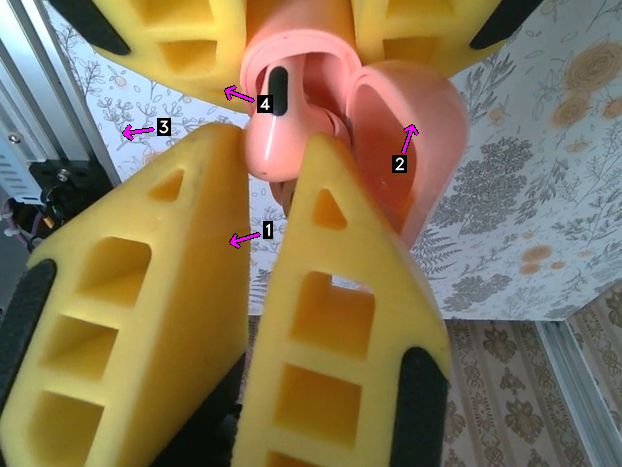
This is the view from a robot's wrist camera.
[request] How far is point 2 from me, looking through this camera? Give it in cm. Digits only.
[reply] 5.4
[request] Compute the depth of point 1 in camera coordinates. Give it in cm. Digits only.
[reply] 7.7
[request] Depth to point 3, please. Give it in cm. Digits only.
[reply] 35.9
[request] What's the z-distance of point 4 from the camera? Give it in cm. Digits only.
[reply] 7.4
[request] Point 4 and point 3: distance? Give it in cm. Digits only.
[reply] 33.3
